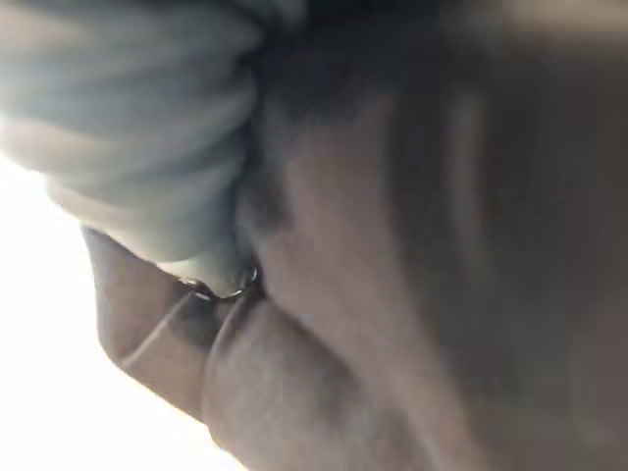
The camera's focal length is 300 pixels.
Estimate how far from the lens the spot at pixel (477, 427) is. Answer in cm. 8.9 cm
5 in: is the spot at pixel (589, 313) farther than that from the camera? No
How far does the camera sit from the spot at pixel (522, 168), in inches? 3.1 in
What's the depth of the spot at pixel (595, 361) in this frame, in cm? 7.3 cm
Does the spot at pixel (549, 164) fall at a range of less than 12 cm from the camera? Yes
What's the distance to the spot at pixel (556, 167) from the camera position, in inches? 3.0 in
